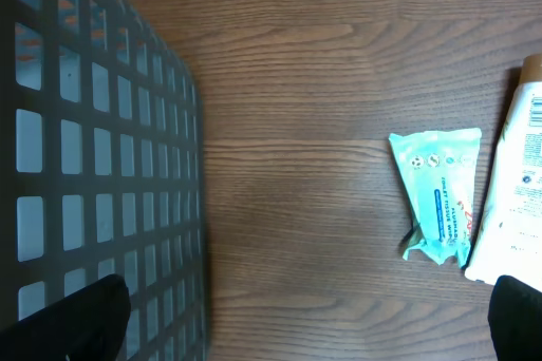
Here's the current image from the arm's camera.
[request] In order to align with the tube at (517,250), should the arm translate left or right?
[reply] Right.
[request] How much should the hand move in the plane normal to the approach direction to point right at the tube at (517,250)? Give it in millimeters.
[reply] Right by 192 millimeters, down by 125 millimeters.
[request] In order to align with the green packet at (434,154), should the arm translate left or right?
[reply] Right.
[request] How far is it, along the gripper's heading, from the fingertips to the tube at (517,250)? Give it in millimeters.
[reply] Around 174 millimeters.
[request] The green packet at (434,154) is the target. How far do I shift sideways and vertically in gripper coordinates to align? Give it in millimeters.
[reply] Right by 121 millimeters, down by 51 millimeters.
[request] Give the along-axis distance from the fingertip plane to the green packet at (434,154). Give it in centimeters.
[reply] Around 22.0 centimeters.
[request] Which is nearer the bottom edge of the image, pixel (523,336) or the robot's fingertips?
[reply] Pixel (523,336).
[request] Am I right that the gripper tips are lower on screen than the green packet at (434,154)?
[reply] Yes.
